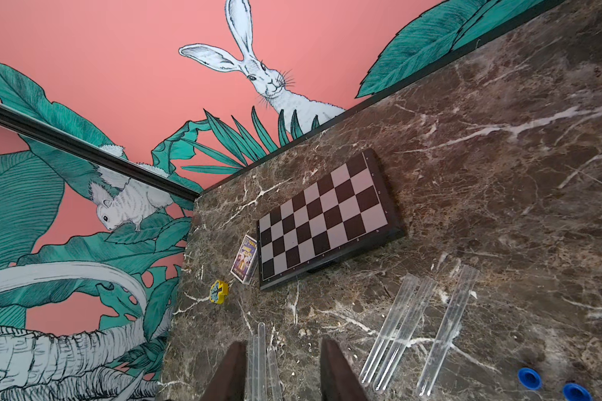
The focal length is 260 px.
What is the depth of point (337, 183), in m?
0.45
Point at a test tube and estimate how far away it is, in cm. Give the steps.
Pixel: (468, 273)
Edge pixels: (423, 395), (471, 267)
Size in the image = √((471 - 423)² + (395 - 267)²) = 137 px
Real size ≈ 14.9 cm
Distance from the camera = focal length × real size / size in the image = 260 × 14.9 / 137 = 28.3 cm
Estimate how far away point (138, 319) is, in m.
0.74
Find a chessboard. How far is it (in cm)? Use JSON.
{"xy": [339, 218], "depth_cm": 42.5}
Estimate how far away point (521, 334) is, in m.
0.26
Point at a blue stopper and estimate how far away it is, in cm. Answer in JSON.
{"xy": [530, 380], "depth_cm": 24.0}
